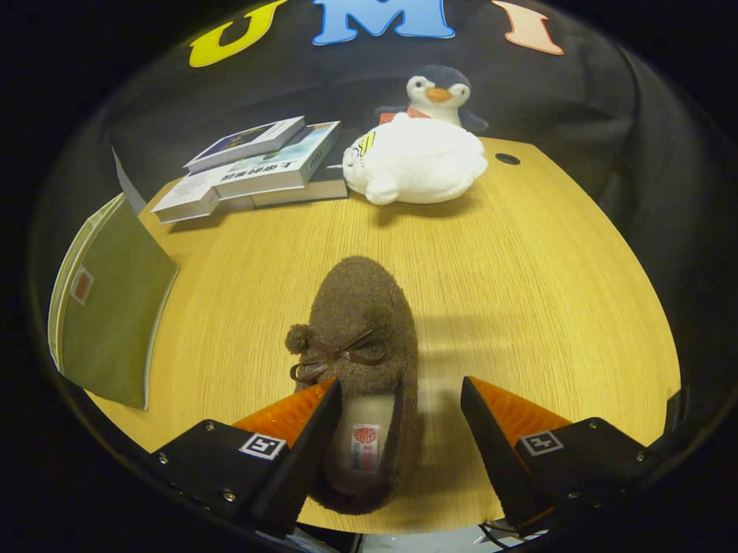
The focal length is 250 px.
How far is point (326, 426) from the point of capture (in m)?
0.10

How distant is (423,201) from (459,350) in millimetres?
208

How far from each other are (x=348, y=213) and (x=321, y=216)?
0.123ft

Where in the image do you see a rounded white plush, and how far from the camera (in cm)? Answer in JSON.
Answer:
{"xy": [413, 161], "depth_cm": 26.5}

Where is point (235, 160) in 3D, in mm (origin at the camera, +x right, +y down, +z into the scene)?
(-256, -246, 376)

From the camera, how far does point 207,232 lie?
36.6cm

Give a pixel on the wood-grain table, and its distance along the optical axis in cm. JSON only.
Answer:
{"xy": [519, 254], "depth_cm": 25.5}

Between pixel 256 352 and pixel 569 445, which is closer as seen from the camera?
pixel 569 445

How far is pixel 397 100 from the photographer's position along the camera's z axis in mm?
510

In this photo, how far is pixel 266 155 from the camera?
1.195 ft

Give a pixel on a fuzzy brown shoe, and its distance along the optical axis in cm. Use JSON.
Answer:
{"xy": [361, 339], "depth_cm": 14.8}

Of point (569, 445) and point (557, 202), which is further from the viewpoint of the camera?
point (557, 202)

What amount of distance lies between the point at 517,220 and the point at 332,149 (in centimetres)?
34.2

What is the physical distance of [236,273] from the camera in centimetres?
29.9

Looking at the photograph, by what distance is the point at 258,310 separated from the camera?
261 mm

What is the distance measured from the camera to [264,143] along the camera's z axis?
35.3cm

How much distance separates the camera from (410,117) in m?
0.31

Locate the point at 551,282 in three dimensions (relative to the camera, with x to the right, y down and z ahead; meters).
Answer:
(0.201, 0.005, 0.227)

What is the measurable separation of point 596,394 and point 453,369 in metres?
0.16

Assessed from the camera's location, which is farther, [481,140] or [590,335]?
[481,140]
